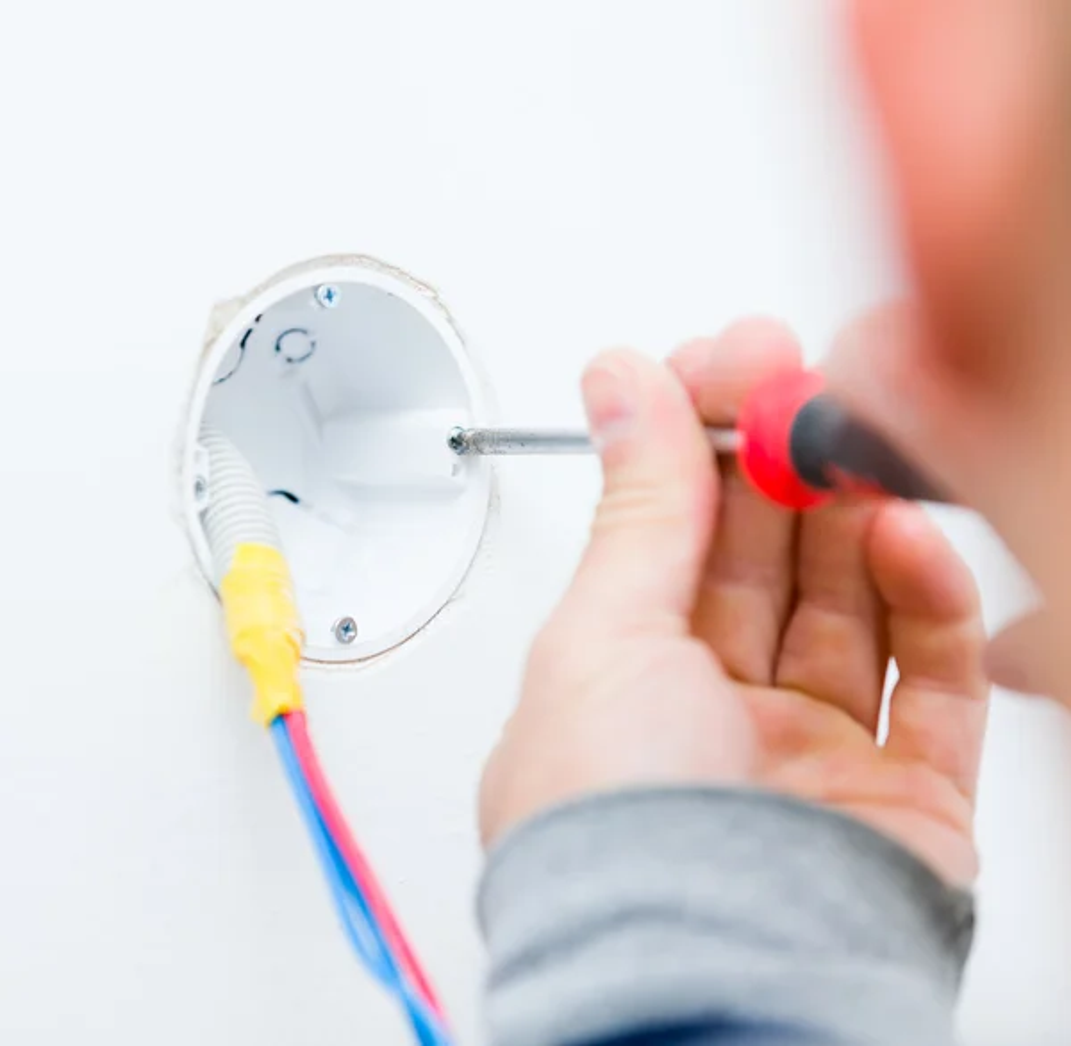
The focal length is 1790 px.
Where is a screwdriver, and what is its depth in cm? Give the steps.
Pixel: (766, 445)
Endpoints: (452, 431), (948, 498)
Size in pixels = sqrt((948 - 452)^2 + (498 - 431)^2) = 501 px
True size ≈ 7.0 cm
Depth = focal length * true size / size in pixels = 1790 * 7.0 / 501 = 25.0 cm
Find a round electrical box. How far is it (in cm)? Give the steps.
Pixel: (348, 447)
Endpoints: (306, 265), (391, 647)
Size in pixels = sqrt((391 - 306)^2 + (647 - 265)^2) = 391 px
True size ≈ 7.4 cm
Depth = focal length * true size / size in pixels = 1790 * 7.4 / 391 = 33.9 cm
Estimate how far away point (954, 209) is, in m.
0.210
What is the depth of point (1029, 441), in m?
0.221
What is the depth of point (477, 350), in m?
0.336
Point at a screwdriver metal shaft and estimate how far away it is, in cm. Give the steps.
Pixel: (554, 439)
Endpoints: (447, 439), (739, 439)
Size in pixels = 739 - 447 = 292 px
True size ≈ 5.1 cm
Depth = focal length * true size / size in pixels = 1790 * 5.1 / 292 = 31.3 cm
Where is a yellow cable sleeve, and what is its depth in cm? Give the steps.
Pixel: (265, 629)
Endpoints: (250, 545), (279, 714)
Size in pixels = sqrt((279 - 250)^2 + (714 - 545)^2) = 171 px
True size ≈ 2.8 cm
Depth = focal length * true size / size in pixels = 1790 * 2.8 / 171 = 29.3 cm
